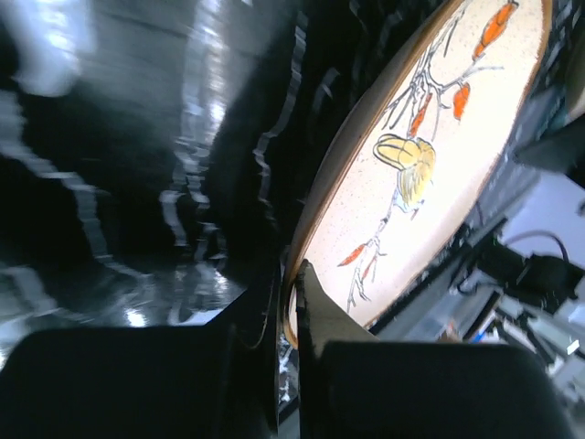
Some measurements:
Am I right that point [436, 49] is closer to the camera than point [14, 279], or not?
no
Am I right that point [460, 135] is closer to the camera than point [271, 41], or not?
no
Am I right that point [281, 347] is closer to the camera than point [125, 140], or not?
no
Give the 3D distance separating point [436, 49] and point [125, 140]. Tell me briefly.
Straight-line distance, point [436, 49] to point [125, 140]: 12.0 cm.
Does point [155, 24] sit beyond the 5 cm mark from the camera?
yes
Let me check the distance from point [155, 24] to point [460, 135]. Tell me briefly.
The distance from point [155, 24] to point [460, 135] is 18.1 cm.
